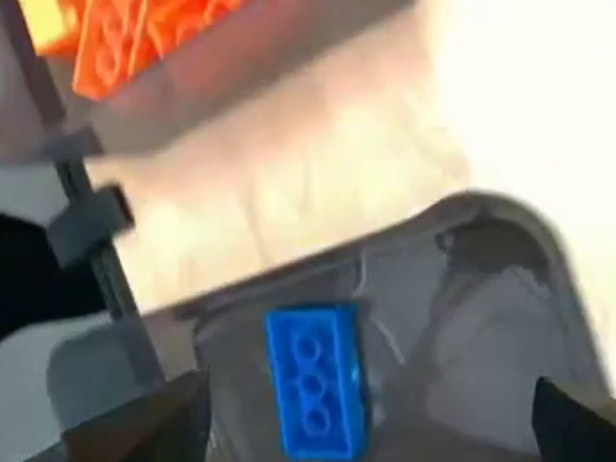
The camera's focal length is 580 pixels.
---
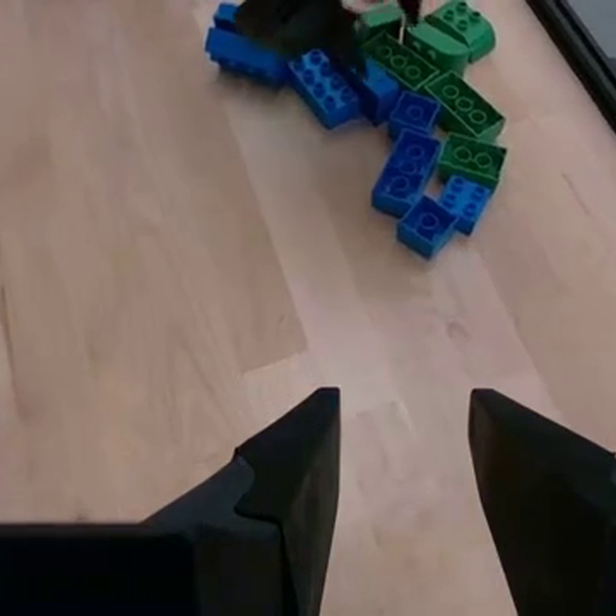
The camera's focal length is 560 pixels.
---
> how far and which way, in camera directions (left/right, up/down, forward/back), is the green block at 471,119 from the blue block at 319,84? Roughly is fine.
Right: 5 in, down: 1 in, back: 0 in
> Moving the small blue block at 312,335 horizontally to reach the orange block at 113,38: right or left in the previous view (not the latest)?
Left
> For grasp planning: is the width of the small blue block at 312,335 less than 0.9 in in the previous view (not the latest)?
No
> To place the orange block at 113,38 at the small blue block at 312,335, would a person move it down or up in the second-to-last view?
Down
